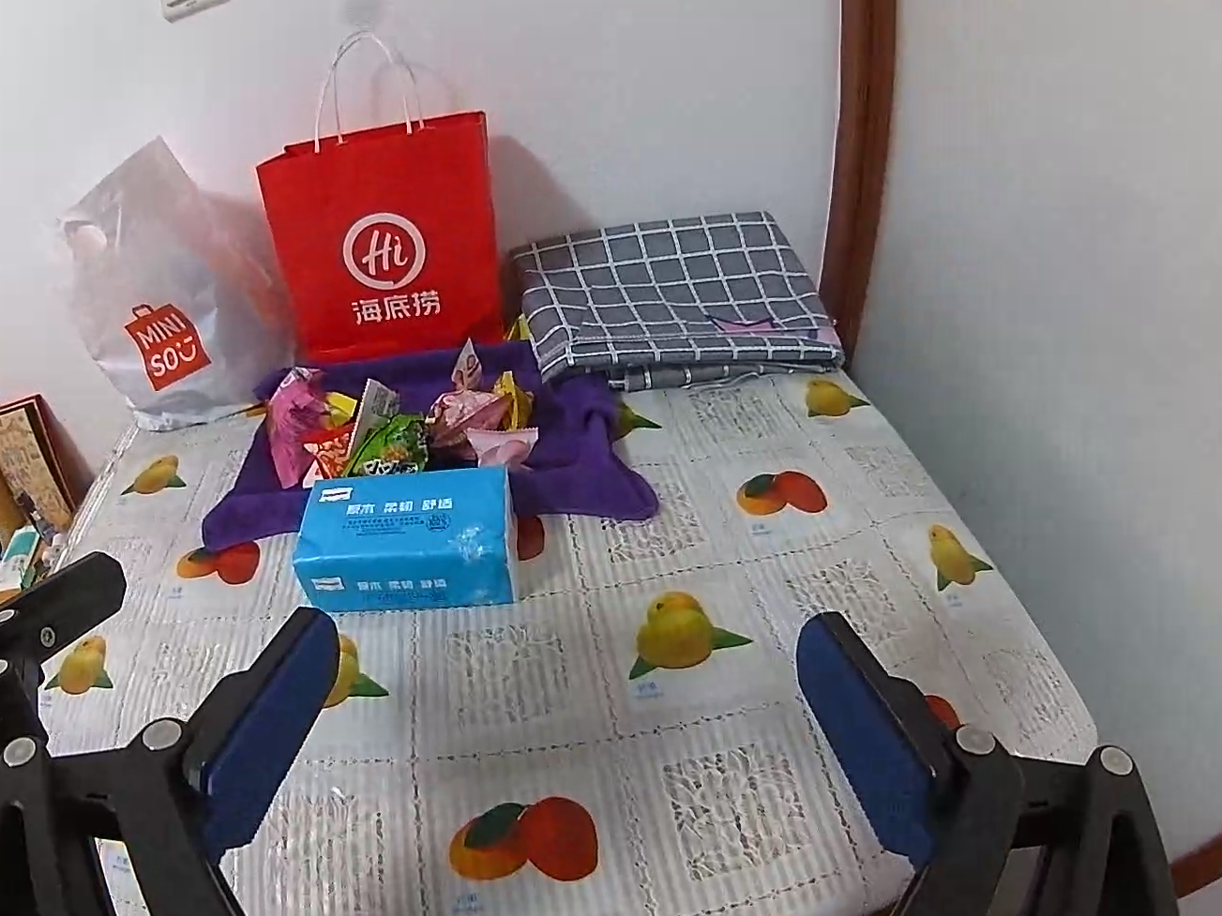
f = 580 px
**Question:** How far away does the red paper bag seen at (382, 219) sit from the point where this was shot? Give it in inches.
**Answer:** Depth: 20 inches.

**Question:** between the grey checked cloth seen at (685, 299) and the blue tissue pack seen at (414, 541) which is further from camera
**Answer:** The grey checked cloth is the more distant one.

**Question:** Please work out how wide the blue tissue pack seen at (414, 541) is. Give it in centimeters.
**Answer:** Somewhere near 10 centimeters.

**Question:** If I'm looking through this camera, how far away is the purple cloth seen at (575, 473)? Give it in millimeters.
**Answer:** The depth is 456 millimeters.

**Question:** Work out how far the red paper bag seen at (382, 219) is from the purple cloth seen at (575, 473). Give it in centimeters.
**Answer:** It's about 31 centimeters.

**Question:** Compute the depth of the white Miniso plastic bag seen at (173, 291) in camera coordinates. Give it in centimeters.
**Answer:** I'd estimate 47 centimeters.

